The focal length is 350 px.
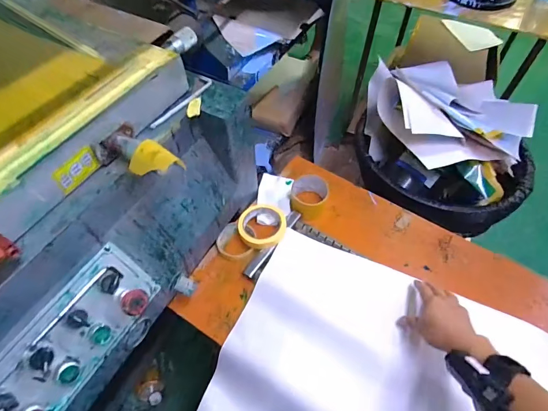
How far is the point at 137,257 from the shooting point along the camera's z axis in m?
0.567

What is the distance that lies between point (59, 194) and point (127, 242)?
12.1cm

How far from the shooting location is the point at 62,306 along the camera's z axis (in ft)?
1.622

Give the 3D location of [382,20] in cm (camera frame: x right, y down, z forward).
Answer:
(64.8, -110.1, 207.1)

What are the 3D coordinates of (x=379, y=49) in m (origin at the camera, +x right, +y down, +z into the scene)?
(0.662, -0.979, 2.184)

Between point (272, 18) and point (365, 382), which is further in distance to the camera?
point (272, 18)

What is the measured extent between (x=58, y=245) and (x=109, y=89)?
0.222 metres

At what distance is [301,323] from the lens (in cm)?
65.5

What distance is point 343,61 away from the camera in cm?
160.8

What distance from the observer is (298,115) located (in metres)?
1.668

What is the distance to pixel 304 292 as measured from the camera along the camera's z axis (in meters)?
0.676

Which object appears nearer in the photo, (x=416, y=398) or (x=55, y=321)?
(x=55, y=321)

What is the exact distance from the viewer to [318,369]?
2.054ft

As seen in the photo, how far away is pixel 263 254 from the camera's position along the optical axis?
2.369 ft

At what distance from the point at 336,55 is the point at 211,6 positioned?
0.709m

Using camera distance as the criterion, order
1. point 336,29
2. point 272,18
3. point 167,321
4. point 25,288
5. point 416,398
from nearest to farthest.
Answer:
point 25,288 < point 416,398 < point 167,321 < point 272,18 < point 336,29

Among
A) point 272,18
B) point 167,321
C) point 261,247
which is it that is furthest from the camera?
point 272,18

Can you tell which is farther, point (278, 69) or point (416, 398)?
point (278, 69)

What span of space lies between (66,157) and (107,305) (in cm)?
21.8

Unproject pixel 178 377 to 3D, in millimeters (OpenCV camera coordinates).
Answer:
(-325, 588, 1225)

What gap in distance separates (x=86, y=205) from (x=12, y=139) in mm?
111

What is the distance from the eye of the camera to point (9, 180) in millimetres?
423

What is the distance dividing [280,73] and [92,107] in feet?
5.024
